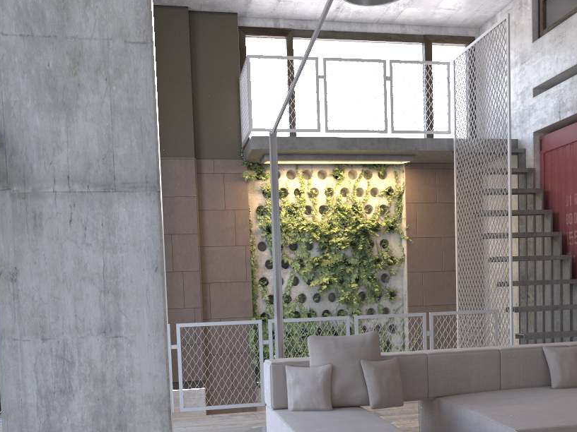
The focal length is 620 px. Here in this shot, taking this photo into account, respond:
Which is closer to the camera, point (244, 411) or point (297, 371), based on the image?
point (297, 371)

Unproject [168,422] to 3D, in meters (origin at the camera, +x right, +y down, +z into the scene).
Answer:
(-0.31, 0.52, 1.52)

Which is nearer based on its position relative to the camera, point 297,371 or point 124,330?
point 124,330

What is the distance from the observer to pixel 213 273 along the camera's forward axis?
8603mm

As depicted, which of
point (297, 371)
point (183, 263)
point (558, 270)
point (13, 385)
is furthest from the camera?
point (183, 263)

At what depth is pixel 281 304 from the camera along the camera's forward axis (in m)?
5.50

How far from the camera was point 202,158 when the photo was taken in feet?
28.8

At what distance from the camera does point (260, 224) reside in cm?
887

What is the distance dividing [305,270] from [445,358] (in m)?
4.27

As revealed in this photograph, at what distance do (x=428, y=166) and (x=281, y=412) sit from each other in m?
5.84

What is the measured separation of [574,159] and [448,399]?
437 centimetres

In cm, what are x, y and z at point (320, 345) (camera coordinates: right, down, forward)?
(24, 94, 445)

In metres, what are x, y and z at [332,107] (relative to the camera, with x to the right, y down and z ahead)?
(0.64, -1.54, 9.38)

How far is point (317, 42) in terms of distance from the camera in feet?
31.0

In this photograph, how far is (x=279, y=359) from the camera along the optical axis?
15.5ft

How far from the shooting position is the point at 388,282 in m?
9.22

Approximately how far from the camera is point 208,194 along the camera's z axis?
8.72m

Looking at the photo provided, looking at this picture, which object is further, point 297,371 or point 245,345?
point 245,345

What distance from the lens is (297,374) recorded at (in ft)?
14.4

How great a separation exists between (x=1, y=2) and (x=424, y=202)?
815cm

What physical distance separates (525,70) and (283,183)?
11.6ft

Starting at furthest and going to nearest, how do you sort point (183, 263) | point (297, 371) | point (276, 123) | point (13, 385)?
point (183, 263)
point (276, 123)
point (297, 371)
point (13, 385)

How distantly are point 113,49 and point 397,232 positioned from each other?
8.02 meters
